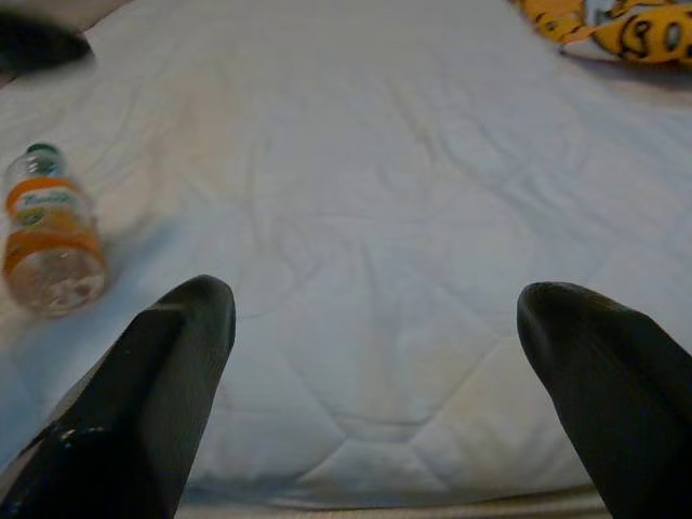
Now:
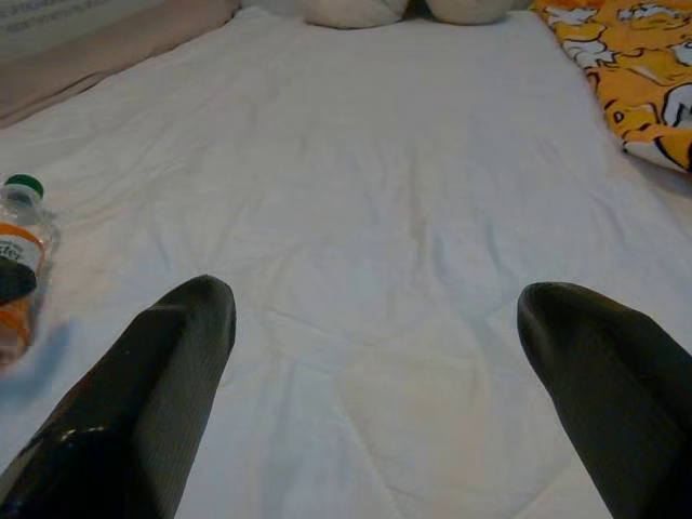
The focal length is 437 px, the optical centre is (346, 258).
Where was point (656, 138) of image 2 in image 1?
[591, 34]
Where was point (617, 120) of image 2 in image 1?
[551, 29]
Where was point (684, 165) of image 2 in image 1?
[616, 51]
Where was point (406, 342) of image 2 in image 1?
[447, 214]
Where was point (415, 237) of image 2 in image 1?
[420, 142]
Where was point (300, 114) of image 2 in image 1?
[265, 62]
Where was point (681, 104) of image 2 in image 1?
[598, 9]
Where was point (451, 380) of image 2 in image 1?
[493, 231]
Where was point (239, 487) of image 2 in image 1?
[359, 336]
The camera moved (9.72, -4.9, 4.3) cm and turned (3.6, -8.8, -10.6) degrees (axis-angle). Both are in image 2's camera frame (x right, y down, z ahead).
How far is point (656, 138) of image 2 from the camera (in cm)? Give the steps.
Match in image 1: (591, 34)
Lens distortion: small
Corrected for the turn = (591, 34) rotated by (-3.6, 8.8, 10.6) degrees = (719, 103)
Parallax in x = 719 − 656 = 63 px
Pixels from centre = 719 − 346 = 373 px
Depth = (focal length × move right − pixels from centre × move ahead) ÷ parallax = (437 × 9.72 − 373 × 4.3) ÷ 63 = (4247.64 − 1603.9) ÷ 63 = 2643.74 ÷ 63 = 42.0 cm
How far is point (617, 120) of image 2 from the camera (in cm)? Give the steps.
Match in image 1: (551, 29)
Lens distortion: small
Corrected for the turn = (551, 29) rotated by (-3.6, 8.8, 10.6) degrees = (672, 93)
Parallax in x = 672 − 617 = 55 px
Pixels from centre = 672 − 346 = 326 px
Depth = (focal length × move right − pixels from centre × move ahead) ÷ parallax = (437 × 9.72 − 326 × 4.3) ÷ 55 = (4247.64 − 1401.8) ÷ 55 = 2845.84 ÷ 55 = 51.7 cm
